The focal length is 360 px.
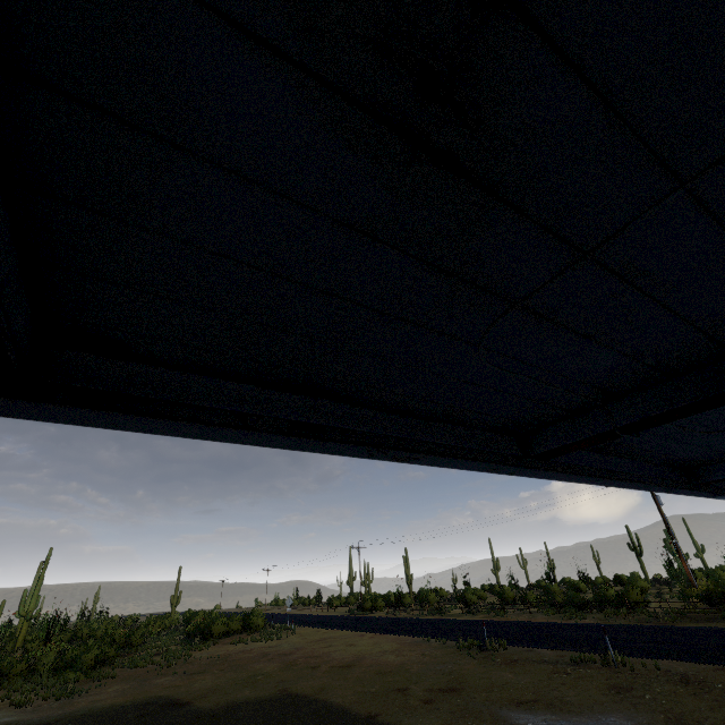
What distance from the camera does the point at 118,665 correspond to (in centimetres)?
2377

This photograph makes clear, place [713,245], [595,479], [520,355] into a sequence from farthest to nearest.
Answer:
[595,479] > [520,355] > [713,245]

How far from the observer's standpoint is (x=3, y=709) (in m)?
16.0

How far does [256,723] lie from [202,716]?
2.63 m

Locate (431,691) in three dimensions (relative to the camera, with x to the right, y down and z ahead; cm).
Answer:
(231, 1110, 1223)

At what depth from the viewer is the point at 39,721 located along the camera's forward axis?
43.5 ft

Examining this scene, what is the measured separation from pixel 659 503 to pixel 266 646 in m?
29.6

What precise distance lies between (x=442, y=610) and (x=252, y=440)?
43.0m

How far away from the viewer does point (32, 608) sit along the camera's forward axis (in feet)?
125

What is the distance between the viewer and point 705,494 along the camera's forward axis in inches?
201

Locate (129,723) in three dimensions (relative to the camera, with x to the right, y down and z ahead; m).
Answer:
(-7.76, 12.02, 12.08)

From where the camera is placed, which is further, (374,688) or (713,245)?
(374,688)

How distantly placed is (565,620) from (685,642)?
12138mm

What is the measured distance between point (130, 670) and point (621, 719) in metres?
27.4

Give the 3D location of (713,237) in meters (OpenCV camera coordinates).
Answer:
(1.33, -0.48, 1.38)

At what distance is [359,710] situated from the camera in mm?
11094

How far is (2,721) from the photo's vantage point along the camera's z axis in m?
13.6

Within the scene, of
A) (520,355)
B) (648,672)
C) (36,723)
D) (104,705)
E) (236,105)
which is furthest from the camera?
(104,705)

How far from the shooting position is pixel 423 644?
2048cm

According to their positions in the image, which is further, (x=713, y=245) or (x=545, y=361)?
(x=545, y=361)

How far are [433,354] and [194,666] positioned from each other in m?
28.8

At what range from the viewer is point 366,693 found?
41.6 ft
